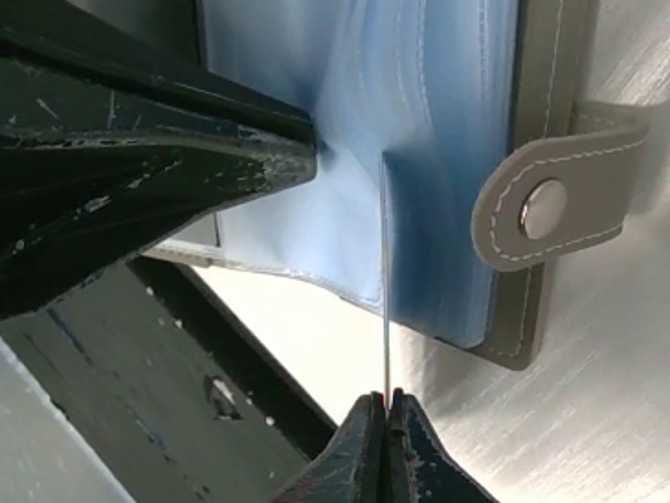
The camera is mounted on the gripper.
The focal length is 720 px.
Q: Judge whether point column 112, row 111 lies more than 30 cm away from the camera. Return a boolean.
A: false
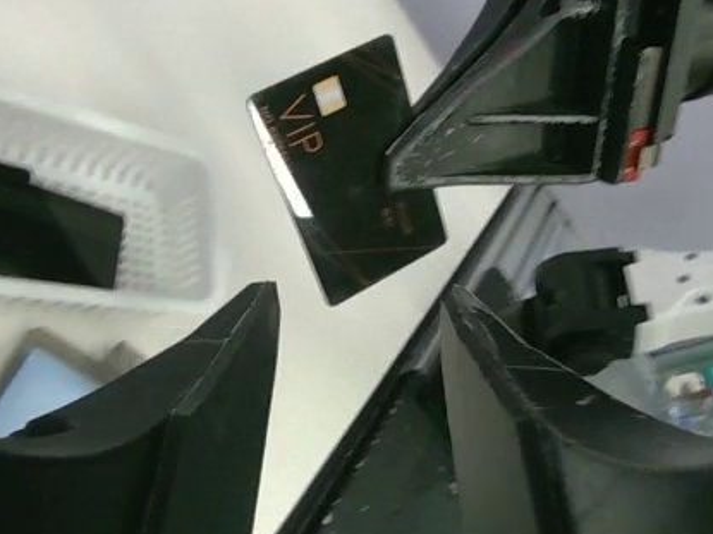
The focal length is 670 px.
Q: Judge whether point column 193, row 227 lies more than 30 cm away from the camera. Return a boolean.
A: true
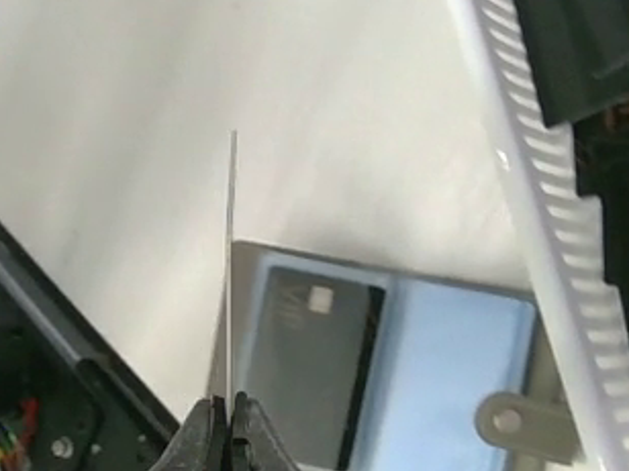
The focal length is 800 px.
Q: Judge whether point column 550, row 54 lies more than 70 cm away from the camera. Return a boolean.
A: false
